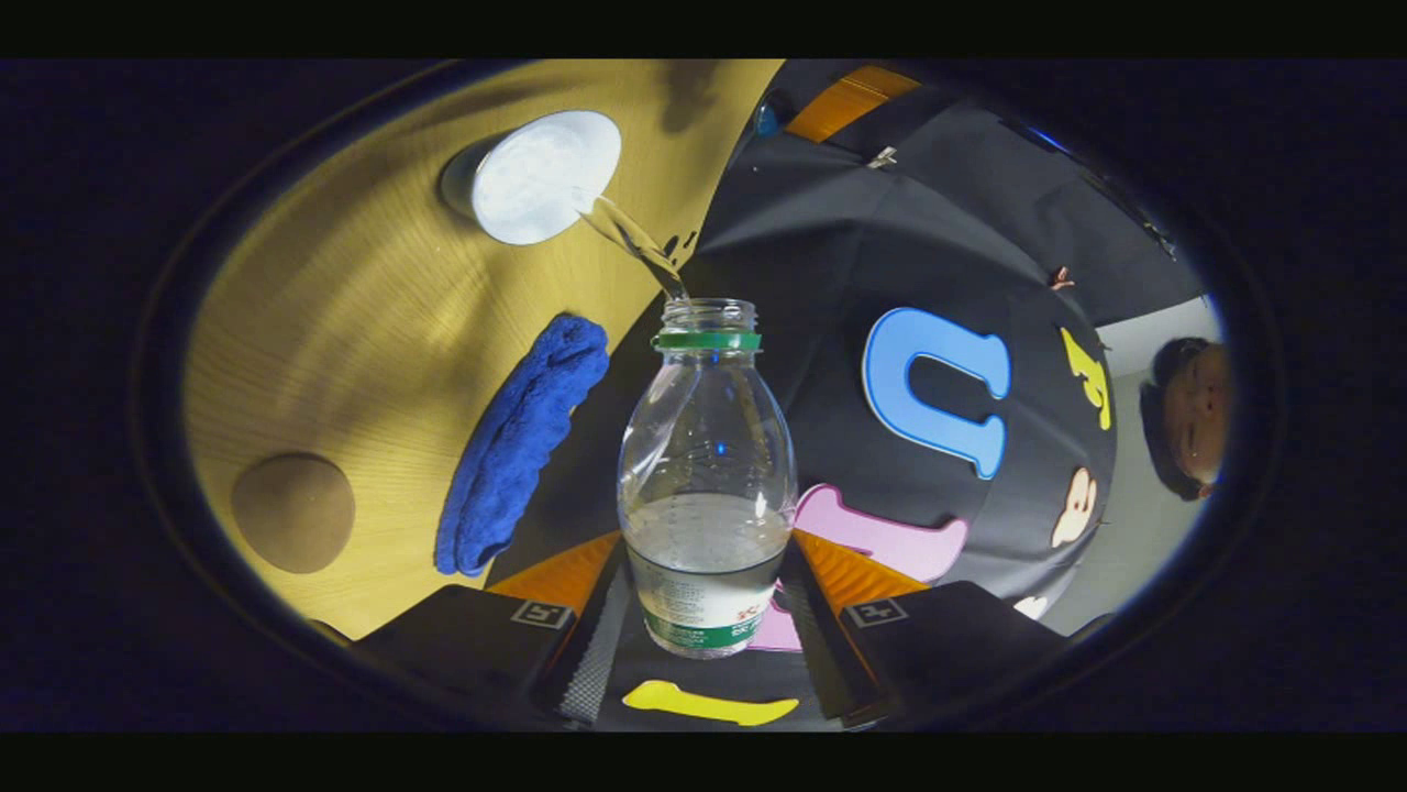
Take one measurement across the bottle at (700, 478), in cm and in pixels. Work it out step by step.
Actual size ≈ 5.9 cm
Opposite edges: (618, 478), (796, 478)
Size in the image = 796 − 618 = 178 px
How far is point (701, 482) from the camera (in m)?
0.101
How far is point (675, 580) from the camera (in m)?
0.104
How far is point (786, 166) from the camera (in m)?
0.383
